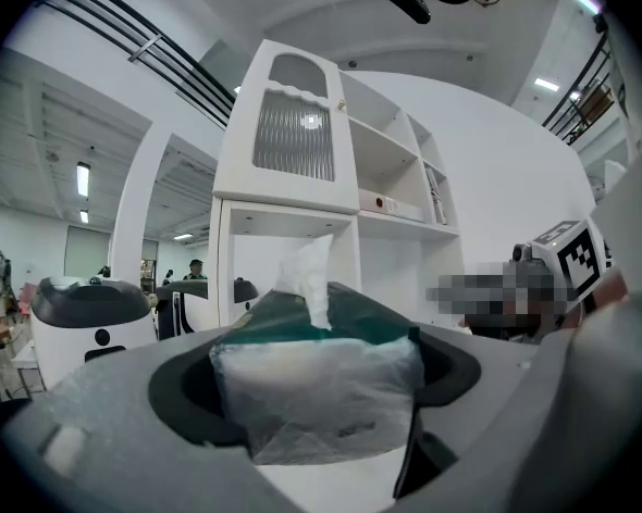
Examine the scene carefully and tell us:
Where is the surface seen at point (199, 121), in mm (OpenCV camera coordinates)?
(-1276, -1412, 1155)

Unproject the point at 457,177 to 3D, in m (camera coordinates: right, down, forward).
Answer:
(0.736, -0.412, 0.677)

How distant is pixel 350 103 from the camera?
0.573 meters

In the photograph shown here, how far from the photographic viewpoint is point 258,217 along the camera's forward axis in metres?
0.312

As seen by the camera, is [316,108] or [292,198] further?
[316,108]

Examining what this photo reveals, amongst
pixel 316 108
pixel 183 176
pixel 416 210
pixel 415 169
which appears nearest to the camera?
pixel 316 108

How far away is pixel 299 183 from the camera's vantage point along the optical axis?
29.5 centimetres

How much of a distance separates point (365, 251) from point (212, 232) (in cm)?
78.7

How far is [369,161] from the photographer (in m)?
0.612

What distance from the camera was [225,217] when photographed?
246mm

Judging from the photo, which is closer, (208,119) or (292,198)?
(292,198)

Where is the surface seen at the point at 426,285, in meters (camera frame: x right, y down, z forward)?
(0.609, 0.173, 0.862)

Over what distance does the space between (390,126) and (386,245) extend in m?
0.661

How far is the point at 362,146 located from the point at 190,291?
113.5cm

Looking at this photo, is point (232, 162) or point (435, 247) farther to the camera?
point (435, 247)

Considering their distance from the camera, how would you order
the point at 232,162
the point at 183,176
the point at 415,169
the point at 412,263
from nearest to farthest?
the point at 232,162 → the point at 415,169 → the point at 412,263 → the point at 183,176

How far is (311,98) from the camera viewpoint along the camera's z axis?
32.7 centimetres

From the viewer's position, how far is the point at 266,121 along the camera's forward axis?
0.277m

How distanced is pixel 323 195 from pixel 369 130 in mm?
354

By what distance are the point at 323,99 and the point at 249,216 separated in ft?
1.287

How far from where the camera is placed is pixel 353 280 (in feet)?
1.199

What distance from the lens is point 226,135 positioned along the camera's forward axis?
0.233 meters

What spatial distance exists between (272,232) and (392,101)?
820mm
